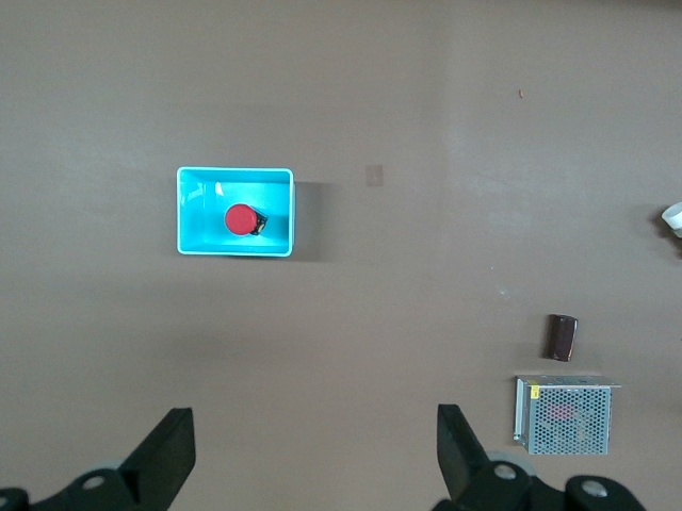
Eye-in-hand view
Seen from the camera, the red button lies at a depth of 19.6 inches.
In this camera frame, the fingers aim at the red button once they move up.
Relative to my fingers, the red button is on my left.
